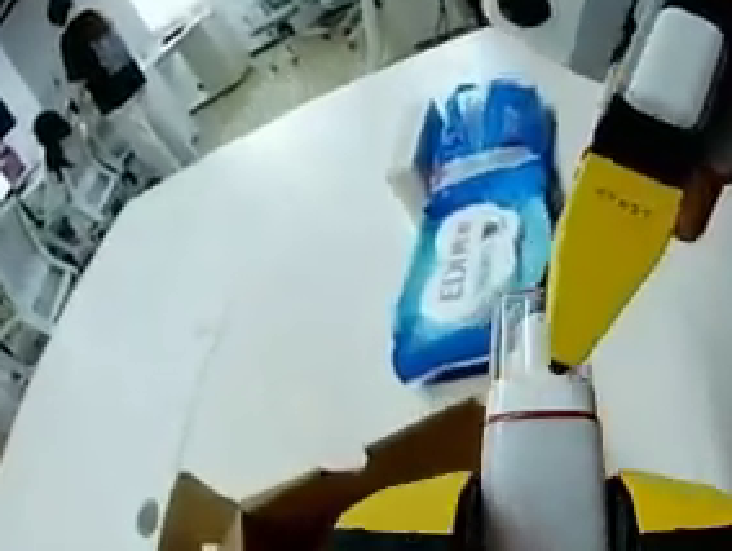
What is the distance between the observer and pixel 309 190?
26.89 inches

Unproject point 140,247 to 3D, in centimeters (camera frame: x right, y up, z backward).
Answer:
(-41.5, 4.2, -93.5)

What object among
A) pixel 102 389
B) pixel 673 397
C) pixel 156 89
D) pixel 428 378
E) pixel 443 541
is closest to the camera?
pixel 443 541

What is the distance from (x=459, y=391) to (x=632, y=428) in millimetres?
122

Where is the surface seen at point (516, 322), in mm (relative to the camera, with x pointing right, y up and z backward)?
(38, -12, -134)

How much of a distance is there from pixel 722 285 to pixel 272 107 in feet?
11.983

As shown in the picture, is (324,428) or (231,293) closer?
(324,428)

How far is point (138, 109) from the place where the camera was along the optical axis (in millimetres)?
3493

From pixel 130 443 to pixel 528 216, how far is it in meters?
0.491

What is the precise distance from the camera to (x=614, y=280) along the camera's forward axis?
0.118 m

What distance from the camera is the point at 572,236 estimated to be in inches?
4.80

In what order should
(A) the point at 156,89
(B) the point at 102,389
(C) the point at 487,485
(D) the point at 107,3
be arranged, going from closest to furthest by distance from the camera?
(C) the point at 487,485 < (B) the point at 102,389 < (A) the point at 156,89 < (D) the point at 107,3

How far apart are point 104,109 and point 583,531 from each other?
3868mm

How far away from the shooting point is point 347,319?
47.5 cm

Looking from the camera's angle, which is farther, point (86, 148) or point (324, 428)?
point (86, 148)

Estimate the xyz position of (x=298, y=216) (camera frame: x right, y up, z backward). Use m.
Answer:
(-0.082, 0.069, -0.651)

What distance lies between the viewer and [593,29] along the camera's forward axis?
0.172 meters

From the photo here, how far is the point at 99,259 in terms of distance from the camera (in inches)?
41.68

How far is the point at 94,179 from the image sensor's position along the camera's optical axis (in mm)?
3196

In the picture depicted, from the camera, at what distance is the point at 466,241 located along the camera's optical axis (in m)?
0.394

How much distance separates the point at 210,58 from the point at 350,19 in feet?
4.697

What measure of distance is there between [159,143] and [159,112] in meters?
0.233

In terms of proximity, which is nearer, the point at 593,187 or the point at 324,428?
the point at 593,187
